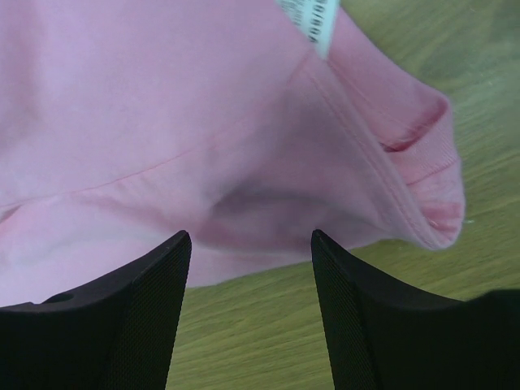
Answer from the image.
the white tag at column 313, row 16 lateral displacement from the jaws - right by 0.025 m
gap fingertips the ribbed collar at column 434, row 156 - 0.085 m
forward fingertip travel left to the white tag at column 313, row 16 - 0.041 m
